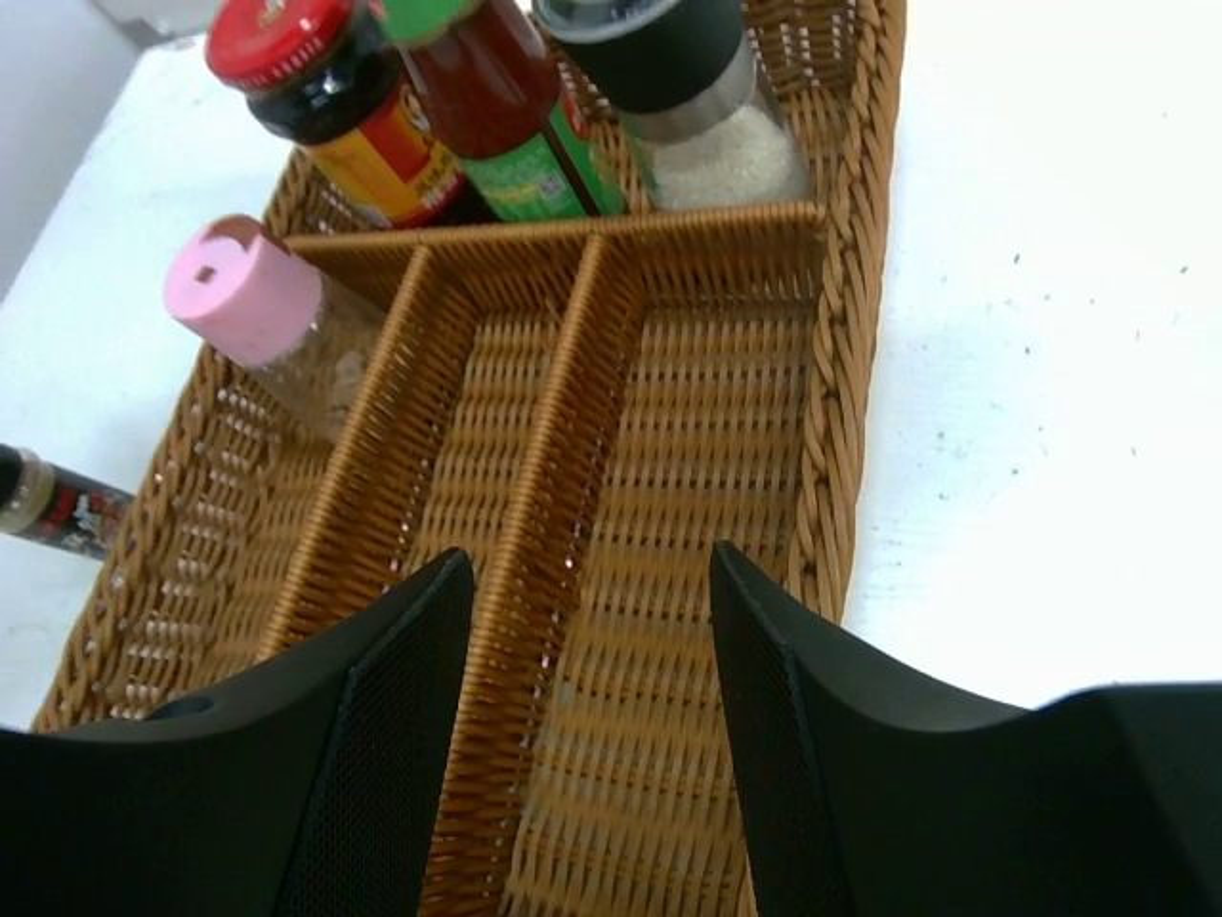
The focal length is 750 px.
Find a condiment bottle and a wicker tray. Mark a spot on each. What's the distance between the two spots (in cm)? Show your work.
Condiment bottle: pixel (499, 106), depth ≈ 26.2 cm
Wicker tray: pixel (596, 400), depth ≈ 29.2 cm
Gap across the image ≈ 10.6 cm
Depth gap = 29.2 - 26.2 = 3.0 cm
Total distance = √(gap across the image² + depth gap²) = √(10.6² + 3.0²) = 11.0 cm
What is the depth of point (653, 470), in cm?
29.7
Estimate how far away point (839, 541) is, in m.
0.206
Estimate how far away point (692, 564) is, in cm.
27.4
